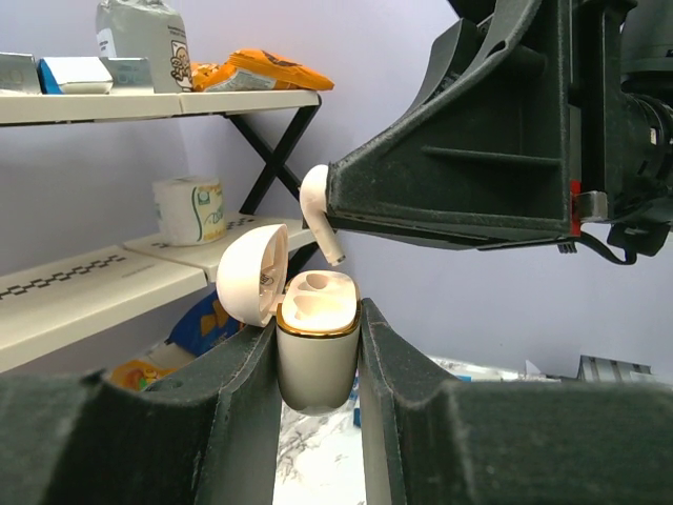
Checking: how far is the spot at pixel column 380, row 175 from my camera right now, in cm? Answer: about 11.9 cm
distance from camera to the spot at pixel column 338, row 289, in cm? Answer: about 12.3 cm
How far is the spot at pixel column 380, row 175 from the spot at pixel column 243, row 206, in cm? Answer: about 71.3 cm
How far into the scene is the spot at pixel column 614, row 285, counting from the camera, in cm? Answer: about 60.0 cm
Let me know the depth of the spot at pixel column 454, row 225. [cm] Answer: about 12.7 cm
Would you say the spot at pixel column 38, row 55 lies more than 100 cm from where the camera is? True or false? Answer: false
